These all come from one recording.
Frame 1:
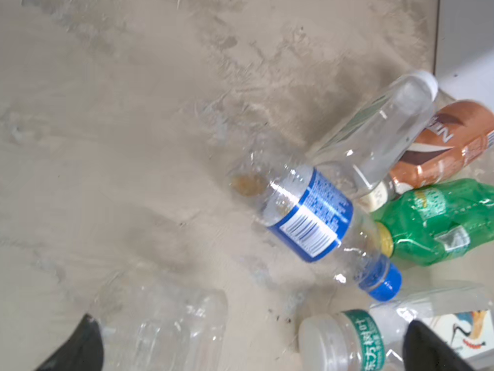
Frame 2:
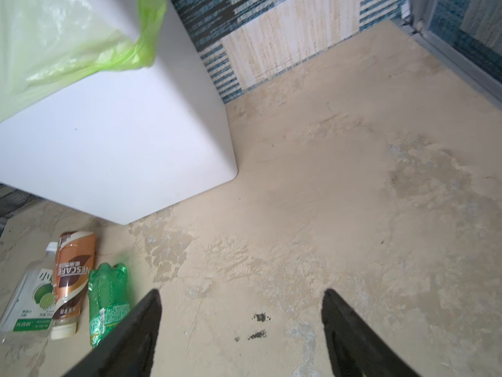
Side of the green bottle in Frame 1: right.
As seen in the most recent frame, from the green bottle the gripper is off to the right.
